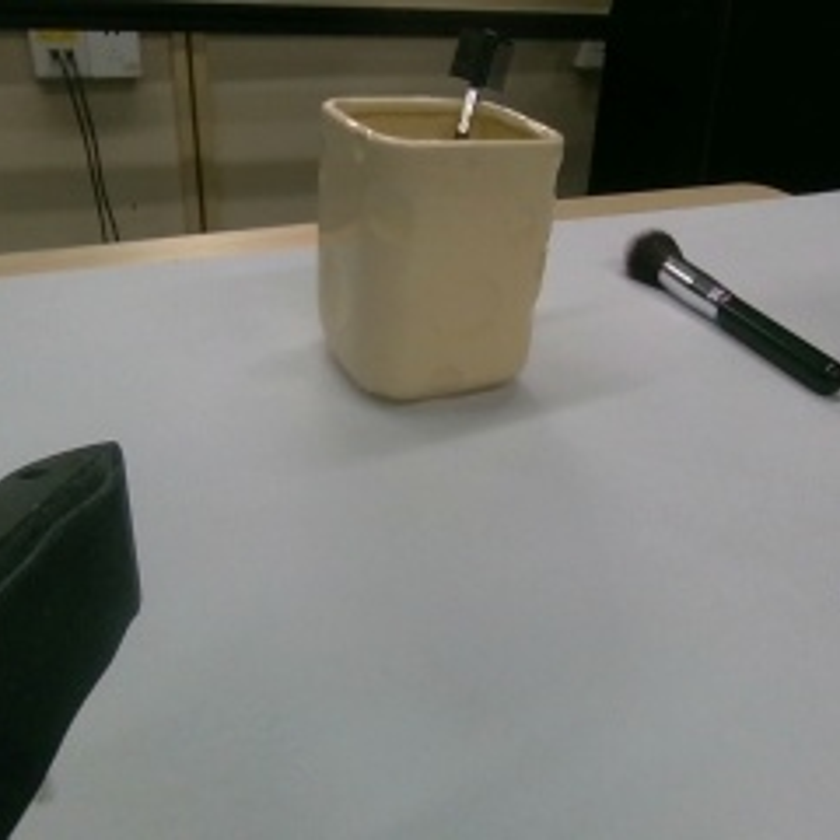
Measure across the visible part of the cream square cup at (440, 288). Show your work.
True size ≈ 13.1 cm
Edge pixels: (440, 99), (440, 393)
Size in the image = 393 - 99 = 294 px
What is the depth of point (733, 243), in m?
0.536
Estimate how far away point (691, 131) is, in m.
1.486
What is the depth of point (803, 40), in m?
1.256
